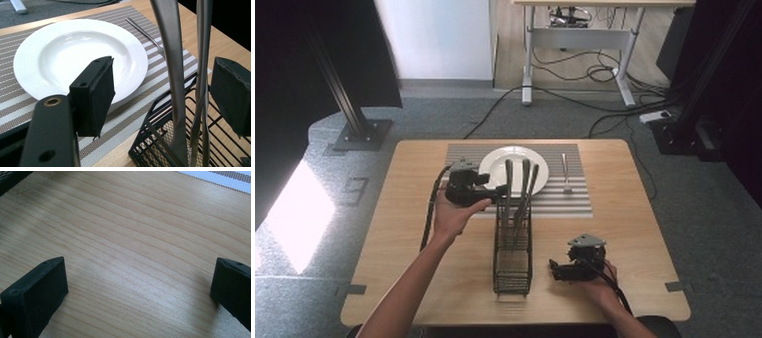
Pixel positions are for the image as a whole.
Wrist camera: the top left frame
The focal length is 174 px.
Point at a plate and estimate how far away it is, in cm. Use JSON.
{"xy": [78, 54], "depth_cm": 32.9}
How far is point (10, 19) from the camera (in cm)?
130.4
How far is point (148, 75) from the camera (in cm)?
34.4
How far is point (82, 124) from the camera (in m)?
0.078
